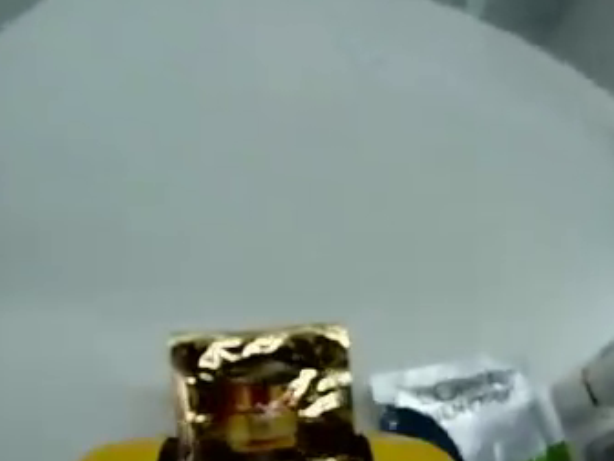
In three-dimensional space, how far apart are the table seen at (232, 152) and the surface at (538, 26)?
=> About 3072 mm
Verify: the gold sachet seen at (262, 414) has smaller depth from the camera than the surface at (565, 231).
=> Yes
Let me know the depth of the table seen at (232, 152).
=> About 248 mm
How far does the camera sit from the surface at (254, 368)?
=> About 124 mm
